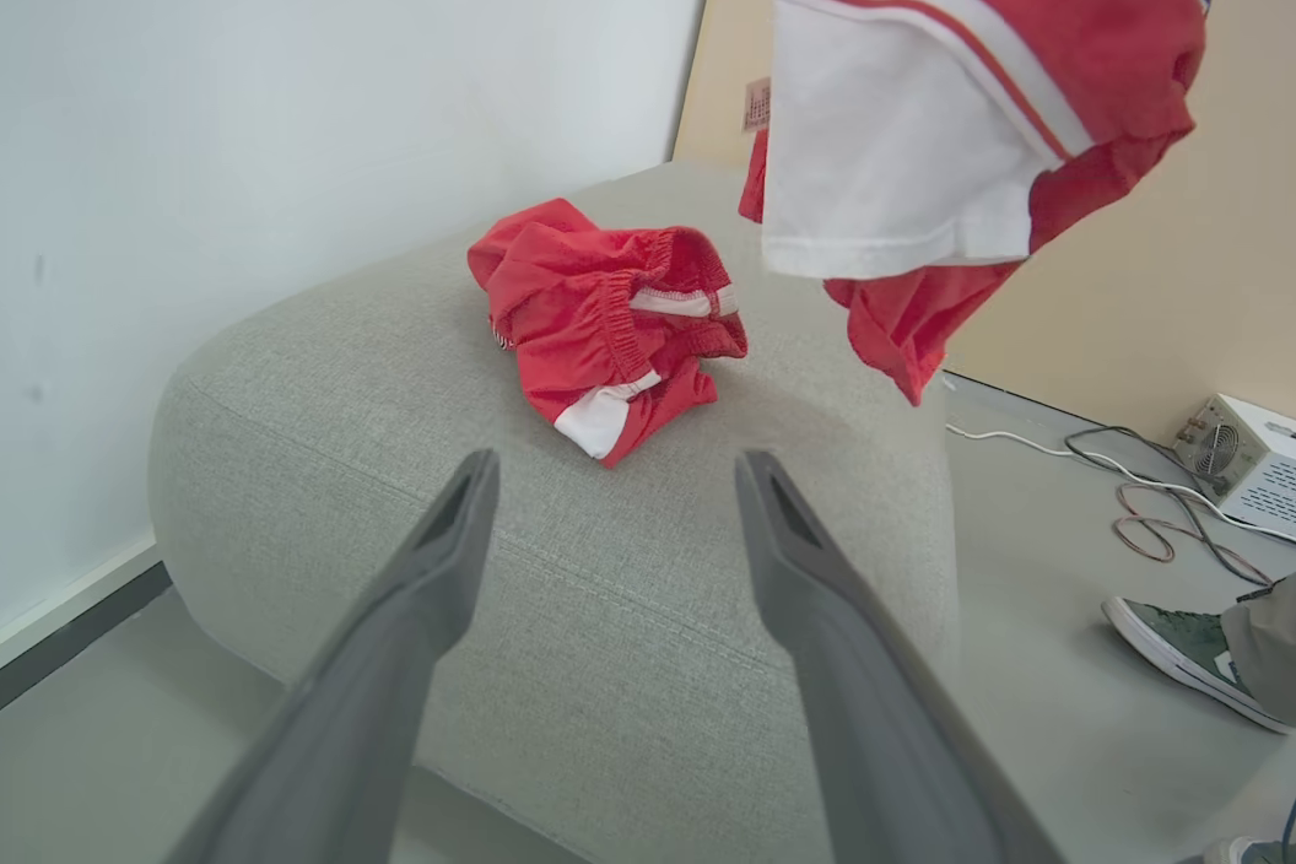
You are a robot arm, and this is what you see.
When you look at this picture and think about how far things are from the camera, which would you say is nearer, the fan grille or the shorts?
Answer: the shorts
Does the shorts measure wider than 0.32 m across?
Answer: no
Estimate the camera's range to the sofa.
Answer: 0.370 m
